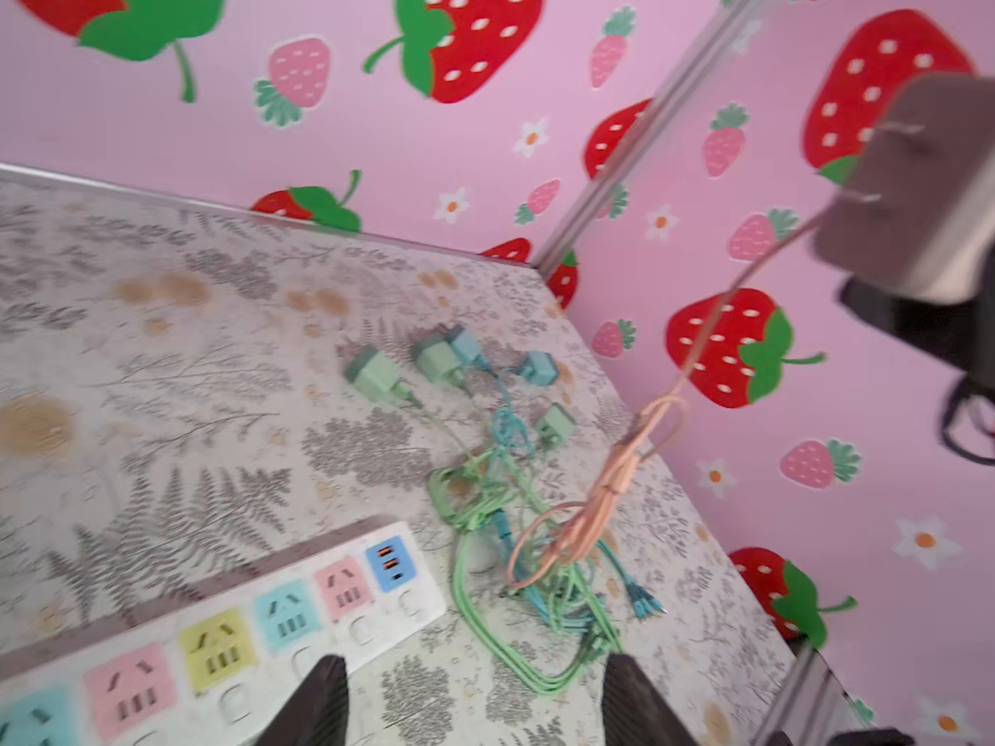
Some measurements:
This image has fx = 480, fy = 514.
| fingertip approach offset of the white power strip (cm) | 8.1 |
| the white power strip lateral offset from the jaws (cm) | left by 18.8 |
